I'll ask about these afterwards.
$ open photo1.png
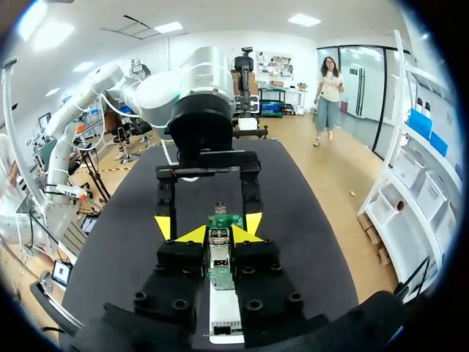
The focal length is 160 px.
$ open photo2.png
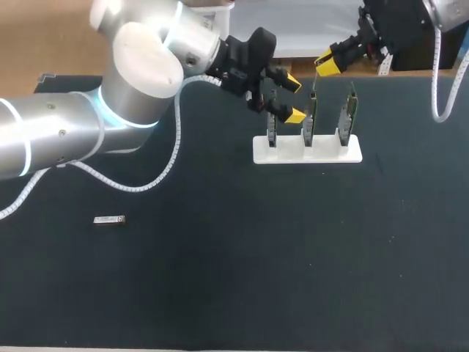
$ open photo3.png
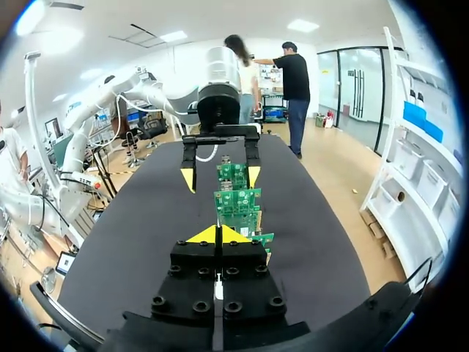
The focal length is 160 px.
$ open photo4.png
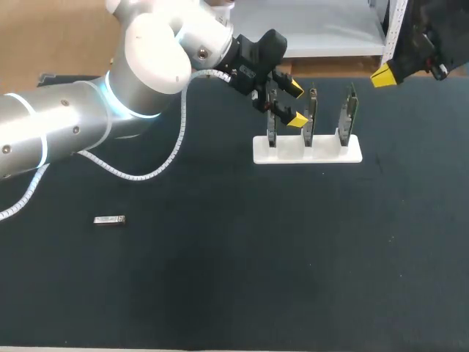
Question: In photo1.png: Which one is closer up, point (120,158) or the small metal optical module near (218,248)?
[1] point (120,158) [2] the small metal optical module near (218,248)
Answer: [2] the small metal optical module near (218,248)

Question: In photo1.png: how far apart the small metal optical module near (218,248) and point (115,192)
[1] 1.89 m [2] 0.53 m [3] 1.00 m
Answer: [2] 0.53 m

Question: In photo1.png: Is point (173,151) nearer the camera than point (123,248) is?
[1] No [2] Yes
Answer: [1] No

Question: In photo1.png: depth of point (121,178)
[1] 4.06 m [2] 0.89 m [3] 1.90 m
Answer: [3] 1.90 m

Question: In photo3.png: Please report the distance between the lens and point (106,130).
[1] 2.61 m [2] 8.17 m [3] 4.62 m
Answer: [1] 2.61 m

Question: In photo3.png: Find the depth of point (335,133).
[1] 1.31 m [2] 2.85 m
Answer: [2] 2.85 m

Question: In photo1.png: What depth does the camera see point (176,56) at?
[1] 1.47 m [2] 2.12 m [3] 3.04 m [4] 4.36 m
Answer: [3] 3.04 m

